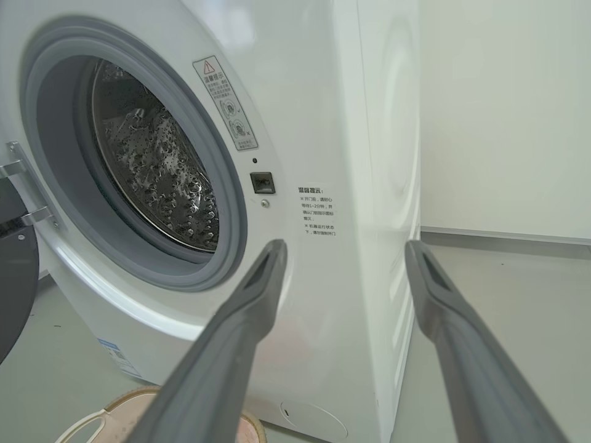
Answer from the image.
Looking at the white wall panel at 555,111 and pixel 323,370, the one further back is the white wall panel at 555,111.
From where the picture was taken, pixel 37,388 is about 0.761 meters away.
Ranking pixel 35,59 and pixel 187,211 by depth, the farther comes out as pixel 187,211.
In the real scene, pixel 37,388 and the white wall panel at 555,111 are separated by 1.405 meters, point to point.
